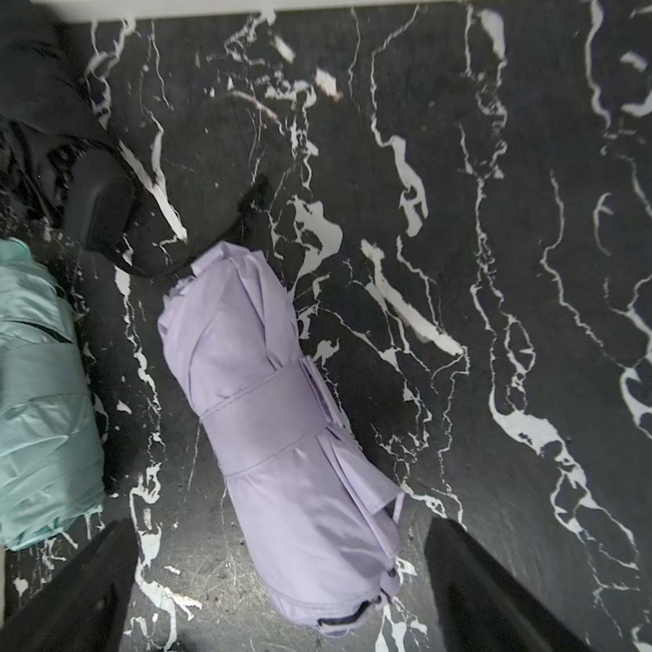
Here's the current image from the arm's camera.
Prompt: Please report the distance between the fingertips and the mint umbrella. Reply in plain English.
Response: I'd put it at 6.5 inches.

